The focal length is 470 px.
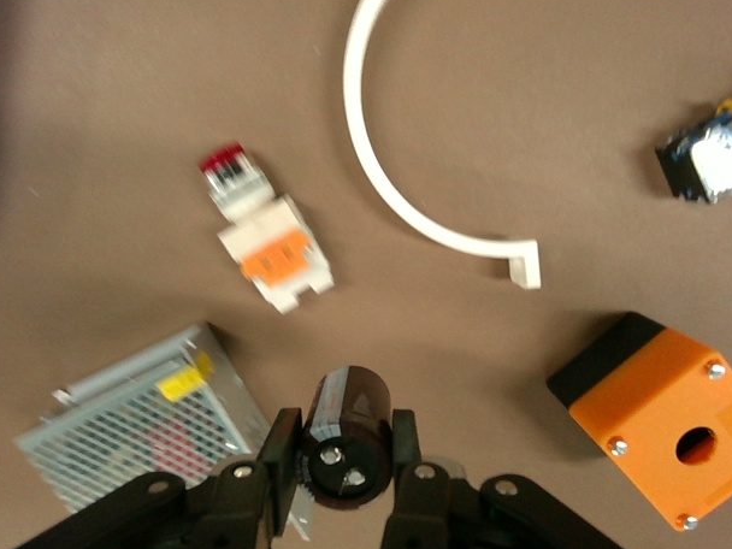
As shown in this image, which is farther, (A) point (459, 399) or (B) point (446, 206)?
(A) point (459, 399)

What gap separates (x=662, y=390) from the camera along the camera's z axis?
0.717ft

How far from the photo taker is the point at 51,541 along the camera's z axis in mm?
92

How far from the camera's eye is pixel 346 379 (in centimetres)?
16.4

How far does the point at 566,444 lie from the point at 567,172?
169 mm

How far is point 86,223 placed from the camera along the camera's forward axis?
0.244 metres

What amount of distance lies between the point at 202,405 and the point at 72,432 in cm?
6.5

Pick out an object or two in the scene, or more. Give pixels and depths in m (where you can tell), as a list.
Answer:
- orange box (660,418): 0.221 m
- capacitor (344,435): 0.135 m
- ribbed metal mesh box (136,423)
- thin white curved strip (387,189): 0.227 m
- white-and-orange push button (265,238): 0.221 m

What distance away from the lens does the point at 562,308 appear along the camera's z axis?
10.61 inches

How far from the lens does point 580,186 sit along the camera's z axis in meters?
0.254

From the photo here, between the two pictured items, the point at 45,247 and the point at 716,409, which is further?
the point at 45,247

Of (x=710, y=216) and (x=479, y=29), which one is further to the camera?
(x=710, y=216)

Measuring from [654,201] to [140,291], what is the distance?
28.9cm

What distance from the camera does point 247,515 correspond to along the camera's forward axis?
0.094 meters

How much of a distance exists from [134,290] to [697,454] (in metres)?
0.306

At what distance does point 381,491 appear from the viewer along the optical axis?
138 millimetres

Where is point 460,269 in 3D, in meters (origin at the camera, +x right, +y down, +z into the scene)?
(0.053, -0.003, 0.260)

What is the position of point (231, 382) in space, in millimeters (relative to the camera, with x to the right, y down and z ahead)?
(-73, 58, 253)
